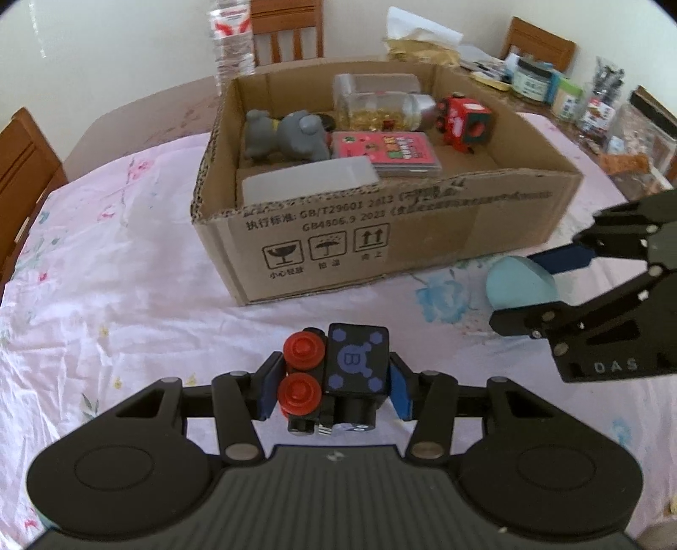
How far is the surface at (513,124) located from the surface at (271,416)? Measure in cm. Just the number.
28.9
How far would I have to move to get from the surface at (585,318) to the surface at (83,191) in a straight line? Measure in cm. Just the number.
46.9
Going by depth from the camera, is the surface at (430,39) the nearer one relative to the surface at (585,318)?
No
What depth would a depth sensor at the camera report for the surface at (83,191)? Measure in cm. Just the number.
27.9
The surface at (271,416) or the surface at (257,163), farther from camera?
surface at (257,163)
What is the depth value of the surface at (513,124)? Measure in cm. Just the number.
21.6
